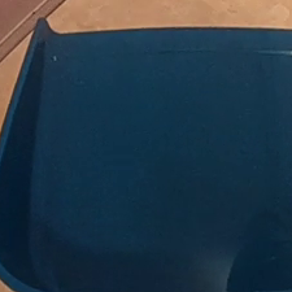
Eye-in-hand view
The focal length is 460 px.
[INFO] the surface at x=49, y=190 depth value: 13.2cm.
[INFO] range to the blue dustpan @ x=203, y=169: 13.2cm.
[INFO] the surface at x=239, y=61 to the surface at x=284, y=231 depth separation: 3.1cm.
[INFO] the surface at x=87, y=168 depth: 13.5cm.
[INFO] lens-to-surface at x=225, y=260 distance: 11.8cm.
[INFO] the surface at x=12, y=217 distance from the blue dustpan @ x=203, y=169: 5.5cm.
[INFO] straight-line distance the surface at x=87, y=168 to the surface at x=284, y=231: 6.0cm.
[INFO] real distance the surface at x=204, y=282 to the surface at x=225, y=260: 0.8cm.
